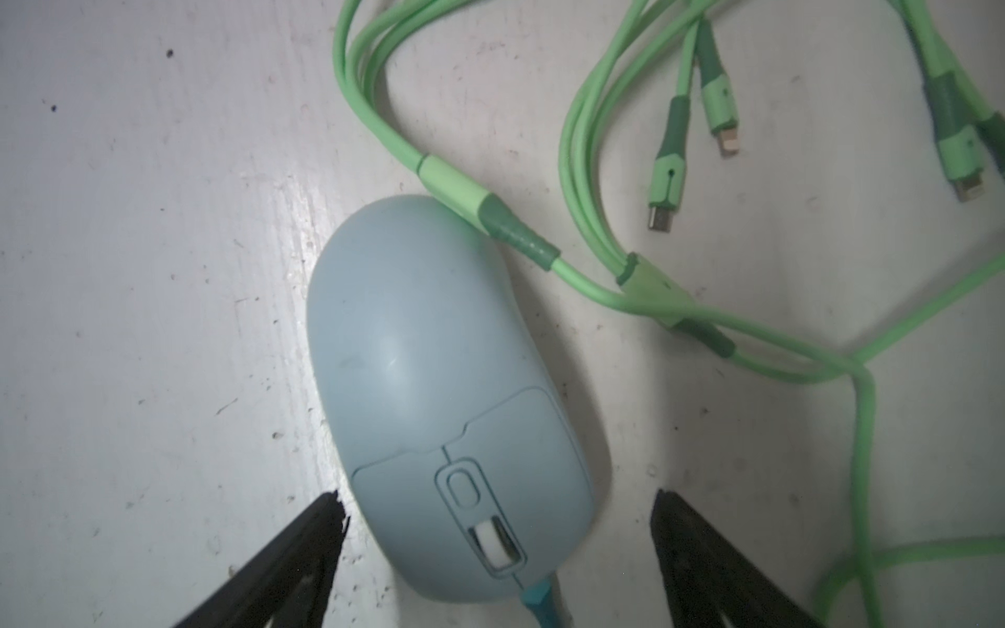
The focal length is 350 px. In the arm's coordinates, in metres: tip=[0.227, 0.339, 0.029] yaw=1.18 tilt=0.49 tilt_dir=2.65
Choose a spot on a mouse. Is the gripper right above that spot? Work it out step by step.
Mouse: pixel (458, 448)
Going straight down, the gripper lands at: (502, 511)
Offset right in the picture ≈ -0.011 m
Offset up in the picture ≈ 0.022 m
Picture right, in the arm's axes = (cos(yaw), sin(yaw)) = (cos(1.18), sin(1.18)) = (0.381, 0.925)
Picture up, in the arm's axes = (-sin(yaw), cos(yaw)) = (-0.925, 0.381)
Move = offset right · picture right + offset up · picture up = -0.011 · (0.381, 0.925) + 0.022 · (-0.925, 0.381) = (-0.025, -0.002) m
Target = tip + move = (0.227, 0.339) + (-0.025, -0.002) = (0.202, 0.337) m
Distance to move = √((-0.025)² + (-0.002)²) = 0.025 m
Lined up (within 0.02 m)? 0.025 ≥ 0.02, so no
